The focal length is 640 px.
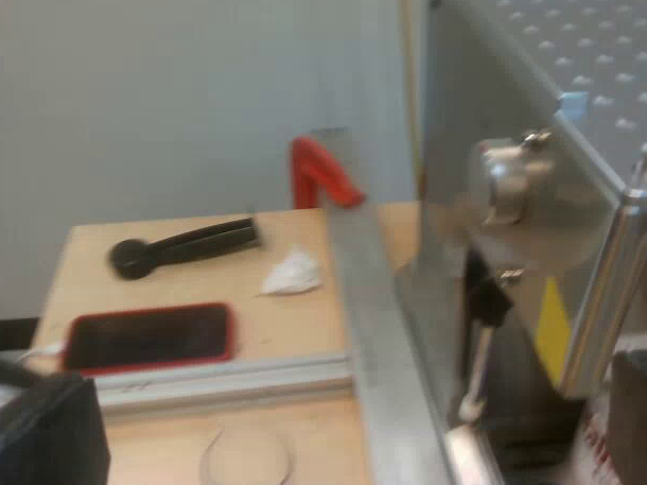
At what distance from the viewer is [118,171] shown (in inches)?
37.89

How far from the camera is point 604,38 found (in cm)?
28.0

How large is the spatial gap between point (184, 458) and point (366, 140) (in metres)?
0.59

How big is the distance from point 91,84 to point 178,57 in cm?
12.4

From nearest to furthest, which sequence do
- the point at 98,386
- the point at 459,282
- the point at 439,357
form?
the point at 459,282, the point at 439,357, the point at 98,386

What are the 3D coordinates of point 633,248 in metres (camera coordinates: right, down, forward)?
(0.098, 0.002, 0.203)

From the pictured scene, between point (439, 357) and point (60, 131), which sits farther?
point (60, 131)

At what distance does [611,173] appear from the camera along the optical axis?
20.3cm

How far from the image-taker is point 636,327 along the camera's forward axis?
22.6 centimetres

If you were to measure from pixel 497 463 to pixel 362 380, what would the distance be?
0.12m

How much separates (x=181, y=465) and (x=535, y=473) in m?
0.26

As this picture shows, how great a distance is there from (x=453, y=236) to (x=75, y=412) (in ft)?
0.98

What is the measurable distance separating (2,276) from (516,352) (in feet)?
3.04

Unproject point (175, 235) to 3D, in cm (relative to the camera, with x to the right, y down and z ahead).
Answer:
(-16.1, -0.8, 70.5)

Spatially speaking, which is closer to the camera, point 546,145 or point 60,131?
point 546,145

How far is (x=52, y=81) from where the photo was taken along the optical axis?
34.37 inches

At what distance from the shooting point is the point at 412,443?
0.44 meters

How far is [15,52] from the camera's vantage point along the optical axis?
2.775 ft

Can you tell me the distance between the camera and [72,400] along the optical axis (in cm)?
10.9

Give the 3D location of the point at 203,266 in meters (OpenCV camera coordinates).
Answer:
(-0.124, 0.025, 0.664)

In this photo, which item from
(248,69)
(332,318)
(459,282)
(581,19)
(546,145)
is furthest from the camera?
(248,69)

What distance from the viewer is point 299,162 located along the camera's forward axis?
0.71 metres

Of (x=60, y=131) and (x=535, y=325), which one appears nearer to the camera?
(x=535, y=325)
